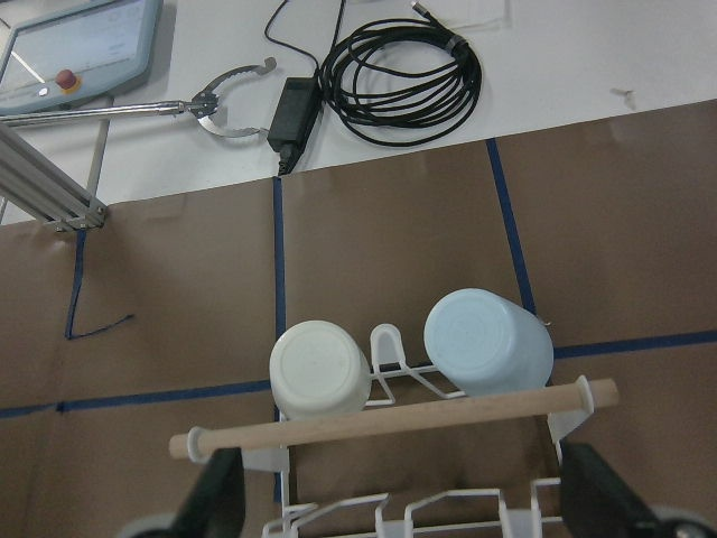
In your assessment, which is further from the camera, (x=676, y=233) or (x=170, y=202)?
(x=170, y=202)

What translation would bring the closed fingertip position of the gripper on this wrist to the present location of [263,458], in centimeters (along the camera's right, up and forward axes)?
(-8.6, -8.7, 23.7)

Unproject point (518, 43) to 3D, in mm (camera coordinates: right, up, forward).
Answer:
(210, 301, 695)

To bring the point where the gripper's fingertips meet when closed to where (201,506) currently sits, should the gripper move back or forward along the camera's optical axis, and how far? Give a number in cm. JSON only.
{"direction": "back", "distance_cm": 4.6}

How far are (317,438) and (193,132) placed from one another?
0.587 metres

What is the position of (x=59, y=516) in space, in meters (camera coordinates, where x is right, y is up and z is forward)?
(-0.281, -0.230, 0.483)

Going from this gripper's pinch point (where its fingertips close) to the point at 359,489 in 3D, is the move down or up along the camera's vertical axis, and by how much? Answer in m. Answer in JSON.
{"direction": "down", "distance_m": 0.127}

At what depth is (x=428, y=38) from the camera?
2.358 feet

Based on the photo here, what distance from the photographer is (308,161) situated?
2.239 ft

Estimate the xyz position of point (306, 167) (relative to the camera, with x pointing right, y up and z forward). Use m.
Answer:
(-0.072, 0.133, 0.684)

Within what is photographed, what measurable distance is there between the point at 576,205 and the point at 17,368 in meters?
0.605

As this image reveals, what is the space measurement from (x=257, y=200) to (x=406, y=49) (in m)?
0.324

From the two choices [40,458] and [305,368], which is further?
[40,458]

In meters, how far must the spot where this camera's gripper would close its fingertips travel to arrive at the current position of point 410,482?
0.298

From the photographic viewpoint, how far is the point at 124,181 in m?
0.740

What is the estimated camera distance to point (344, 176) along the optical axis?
1.879 ft

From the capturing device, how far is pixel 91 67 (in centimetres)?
81.4

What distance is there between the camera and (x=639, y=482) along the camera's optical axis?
39.9cm

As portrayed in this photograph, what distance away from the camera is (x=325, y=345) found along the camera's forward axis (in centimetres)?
32.9

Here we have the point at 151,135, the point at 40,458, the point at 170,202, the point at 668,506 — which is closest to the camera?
the point at 668,506

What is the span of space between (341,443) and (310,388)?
16.0 cm

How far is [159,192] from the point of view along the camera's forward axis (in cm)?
71.7

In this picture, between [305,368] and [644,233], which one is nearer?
[305,368]

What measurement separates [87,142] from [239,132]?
0.830 ft

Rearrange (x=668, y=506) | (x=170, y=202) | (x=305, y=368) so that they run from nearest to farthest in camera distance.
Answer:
(x=305, y=368) → (x=668, y=506) → (x=170, y=202)

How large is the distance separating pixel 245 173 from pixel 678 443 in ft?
1.853

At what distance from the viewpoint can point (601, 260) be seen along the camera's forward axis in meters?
0.475
